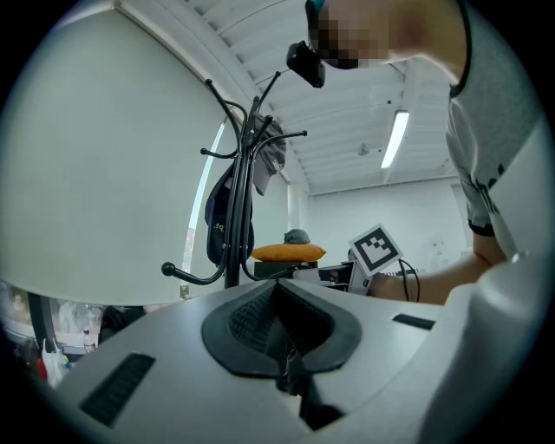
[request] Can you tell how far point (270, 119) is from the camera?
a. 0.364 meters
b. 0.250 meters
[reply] b.
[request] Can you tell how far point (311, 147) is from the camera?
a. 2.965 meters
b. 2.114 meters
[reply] b.
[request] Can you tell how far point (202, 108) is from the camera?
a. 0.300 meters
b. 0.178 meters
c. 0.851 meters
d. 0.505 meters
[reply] c.
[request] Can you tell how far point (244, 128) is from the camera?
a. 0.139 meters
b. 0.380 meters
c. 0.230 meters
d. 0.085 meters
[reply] b.
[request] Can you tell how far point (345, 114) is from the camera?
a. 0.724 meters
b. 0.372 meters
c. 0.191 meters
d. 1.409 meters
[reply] d.
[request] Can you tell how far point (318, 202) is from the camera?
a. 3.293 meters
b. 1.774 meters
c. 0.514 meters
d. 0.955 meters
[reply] a.
